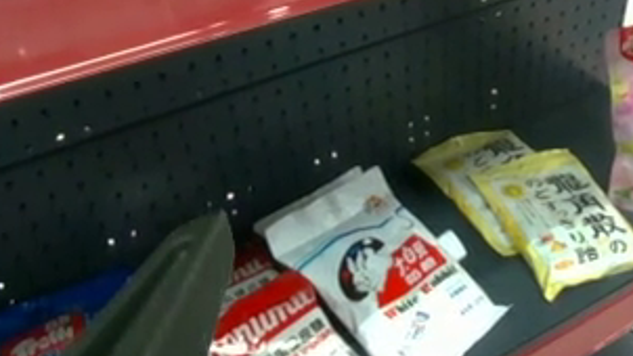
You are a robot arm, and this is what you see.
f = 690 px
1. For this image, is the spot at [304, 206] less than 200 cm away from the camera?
Yes.
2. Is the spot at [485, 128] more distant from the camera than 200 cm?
No.
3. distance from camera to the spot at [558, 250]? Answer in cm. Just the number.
64.7
